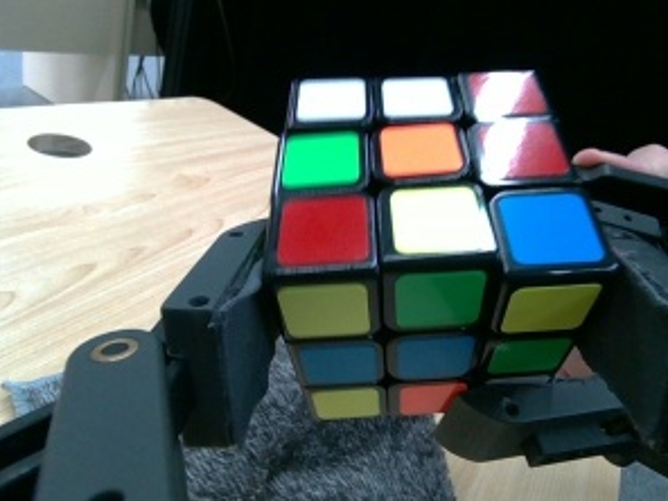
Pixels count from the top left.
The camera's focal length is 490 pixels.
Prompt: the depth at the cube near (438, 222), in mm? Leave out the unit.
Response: 83

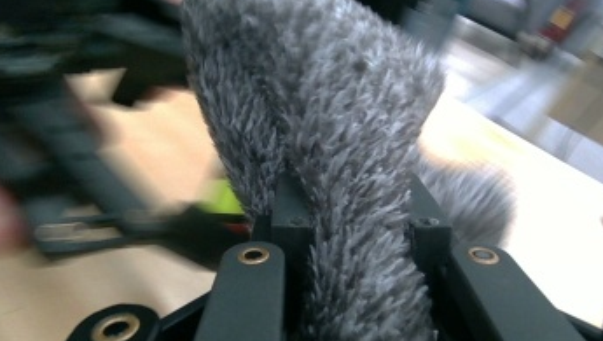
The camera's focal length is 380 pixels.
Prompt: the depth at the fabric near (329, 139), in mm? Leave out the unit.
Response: 82

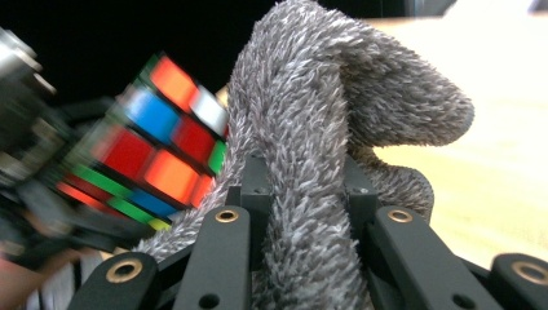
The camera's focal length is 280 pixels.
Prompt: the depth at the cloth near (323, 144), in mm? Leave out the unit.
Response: 76

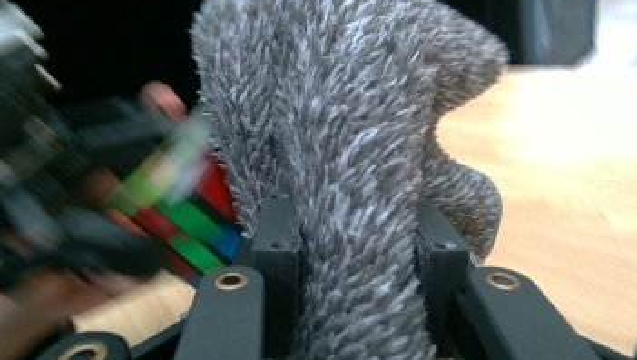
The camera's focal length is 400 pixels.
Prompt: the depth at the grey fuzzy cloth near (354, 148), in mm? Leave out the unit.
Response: 80

